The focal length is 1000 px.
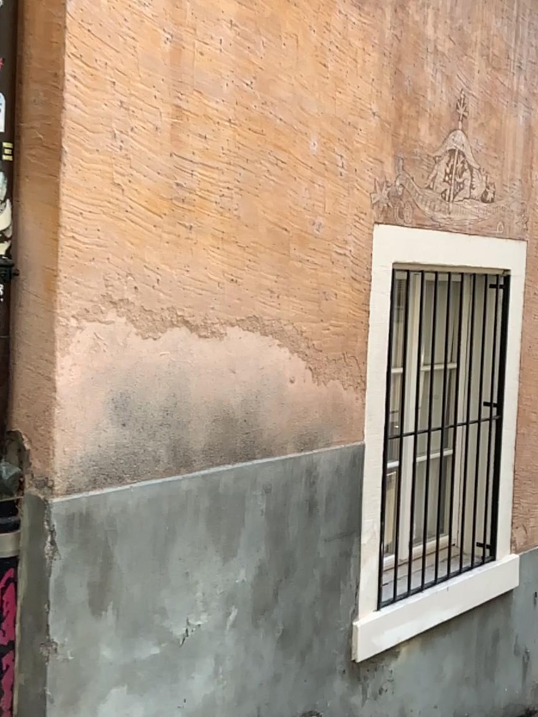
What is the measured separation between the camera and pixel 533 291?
4.95 m

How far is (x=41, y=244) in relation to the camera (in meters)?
2.79

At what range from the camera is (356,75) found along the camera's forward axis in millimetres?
3723

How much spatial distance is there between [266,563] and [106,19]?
190 centimetres

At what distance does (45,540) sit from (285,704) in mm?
1339

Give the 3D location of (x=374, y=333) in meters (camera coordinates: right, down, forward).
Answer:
(0.42, -0.10, 3.97)

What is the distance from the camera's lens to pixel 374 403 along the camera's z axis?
13.1ft

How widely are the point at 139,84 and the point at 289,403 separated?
4.21ft

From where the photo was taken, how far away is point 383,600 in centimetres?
425

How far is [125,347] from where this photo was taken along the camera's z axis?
2947 millimetres

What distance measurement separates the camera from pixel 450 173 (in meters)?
4.28

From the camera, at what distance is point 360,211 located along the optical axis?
3.85m

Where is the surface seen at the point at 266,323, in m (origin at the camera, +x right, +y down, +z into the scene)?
(-0.01, -0.12, 3.47)

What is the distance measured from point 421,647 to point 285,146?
2364mm

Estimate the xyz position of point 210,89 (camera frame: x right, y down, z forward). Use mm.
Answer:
(-185, -845, 3132)

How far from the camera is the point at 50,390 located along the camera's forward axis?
280 cm
